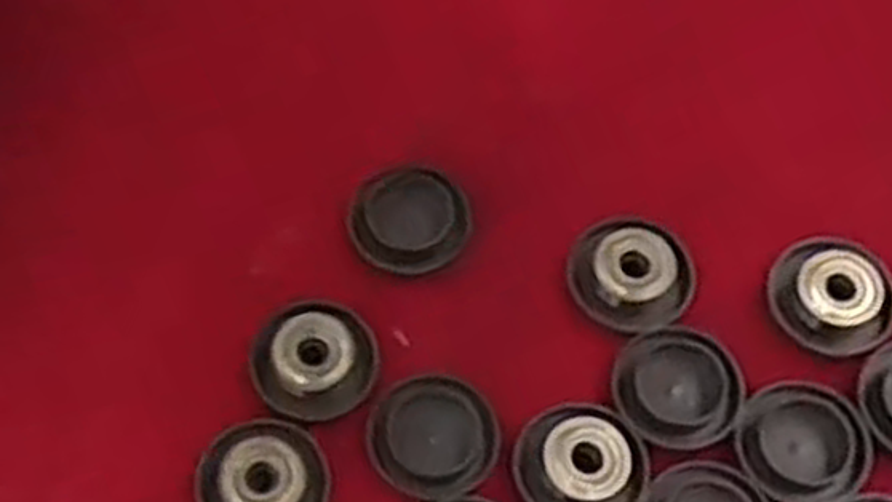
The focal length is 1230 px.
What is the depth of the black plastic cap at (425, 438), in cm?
31.5
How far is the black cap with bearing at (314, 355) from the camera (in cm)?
32.4
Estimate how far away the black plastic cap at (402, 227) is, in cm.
34.2
